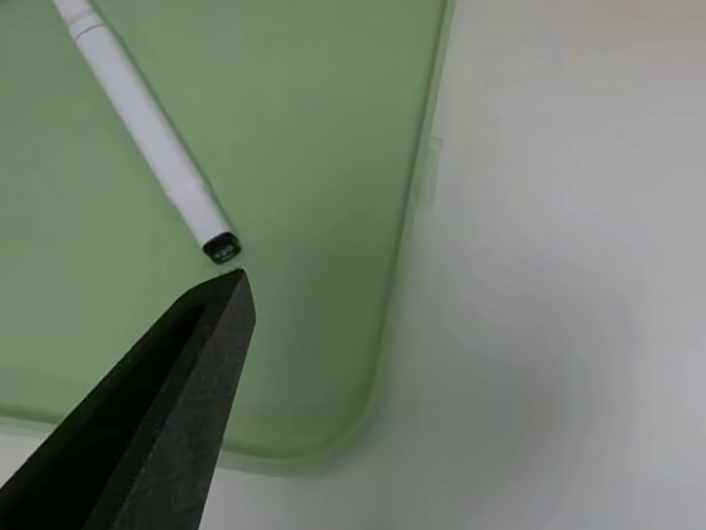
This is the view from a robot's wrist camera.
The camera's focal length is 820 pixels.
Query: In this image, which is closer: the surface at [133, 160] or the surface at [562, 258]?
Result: The surface at [562, 258] sits closer.
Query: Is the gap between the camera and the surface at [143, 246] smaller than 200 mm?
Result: no
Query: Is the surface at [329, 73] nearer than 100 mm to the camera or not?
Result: no
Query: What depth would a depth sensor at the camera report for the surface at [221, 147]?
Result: Estimated at 356 mm.
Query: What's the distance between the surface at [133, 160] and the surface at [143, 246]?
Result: approx 39 mm
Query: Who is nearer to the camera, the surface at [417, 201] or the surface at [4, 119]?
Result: The surface at [417, 201], it seems.
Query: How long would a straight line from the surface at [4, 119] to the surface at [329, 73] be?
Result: Approximately 141 mm.
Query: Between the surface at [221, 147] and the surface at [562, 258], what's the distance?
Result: They're about 148 mm apart.
